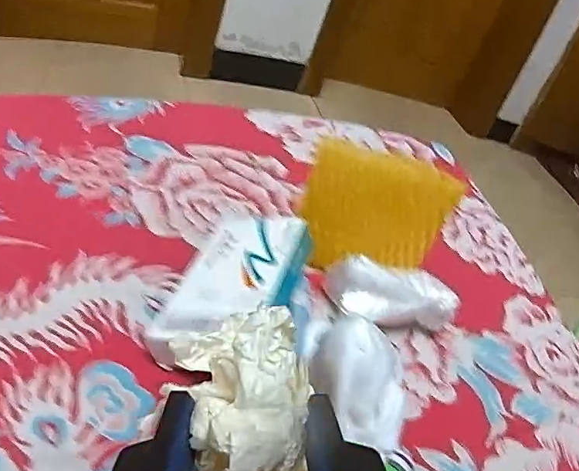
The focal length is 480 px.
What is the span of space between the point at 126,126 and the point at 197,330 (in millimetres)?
203

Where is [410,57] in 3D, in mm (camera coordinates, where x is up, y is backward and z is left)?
(819, -2022, -556)

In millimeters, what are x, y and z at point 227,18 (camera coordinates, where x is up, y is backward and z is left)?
(769, -1545, 206)

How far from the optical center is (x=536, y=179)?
6.695ft

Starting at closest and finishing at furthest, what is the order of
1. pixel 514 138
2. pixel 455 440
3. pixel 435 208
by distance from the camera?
pixel 455 440, pixel 435 208, pixel 514 138

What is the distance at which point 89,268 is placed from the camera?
22.8 centimetres

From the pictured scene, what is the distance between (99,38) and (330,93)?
37.95 inches

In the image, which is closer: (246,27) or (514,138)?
(246,27)

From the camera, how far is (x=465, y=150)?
6.418ft

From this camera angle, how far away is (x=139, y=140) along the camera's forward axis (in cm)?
32.3

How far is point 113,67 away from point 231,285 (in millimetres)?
1625

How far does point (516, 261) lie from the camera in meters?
0.363

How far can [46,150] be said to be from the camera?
0.287 metres

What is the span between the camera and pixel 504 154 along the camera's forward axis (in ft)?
6.970

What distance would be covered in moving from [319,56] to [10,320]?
1717mm

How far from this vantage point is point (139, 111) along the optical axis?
0.351 metres

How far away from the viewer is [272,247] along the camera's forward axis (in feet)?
0.741

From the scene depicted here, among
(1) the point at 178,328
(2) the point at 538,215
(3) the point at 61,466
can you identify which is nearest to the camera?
(3) the point at 61,466

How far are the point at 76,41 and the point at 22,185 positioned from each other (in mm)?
1734

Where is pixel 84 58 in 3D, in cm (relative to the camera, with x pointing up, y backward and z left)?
(68.2, -157.6, 74.8)

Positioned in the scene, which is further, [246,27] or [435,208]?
[246,27]

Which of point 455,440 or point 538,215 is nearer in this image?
point 455,440

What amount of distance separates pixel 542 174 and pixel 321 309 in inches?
90.14
